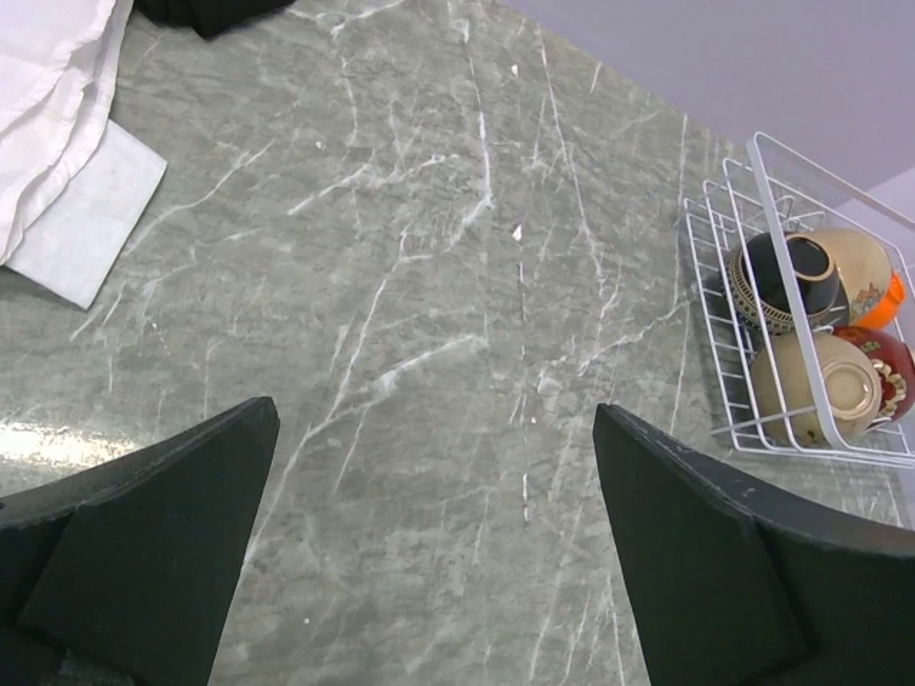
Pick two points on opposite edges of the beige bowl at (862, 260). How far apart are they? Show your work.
True size: about 8.7 cm
Edge pixels: (840, 227), (876, 304)
Size in the image = sqrt((876 - 840)^2 + (304 - 227)^2) = 85 px
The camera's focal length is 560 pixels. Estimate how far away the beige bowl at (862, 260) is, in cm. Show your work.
Distance = focal length * true size / size in the image = 560 * 8.7 / 85 = 57.3 cm
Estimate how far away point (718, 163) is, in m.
0.719
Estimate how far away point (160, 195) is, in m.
0.333
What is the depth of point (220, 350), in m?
0.323
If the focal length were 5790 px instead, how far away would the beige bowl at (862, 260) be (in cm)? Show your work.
Distance = focal length * true size / size in the image = 5790 * 8.7 / 85 = 592.6 cm
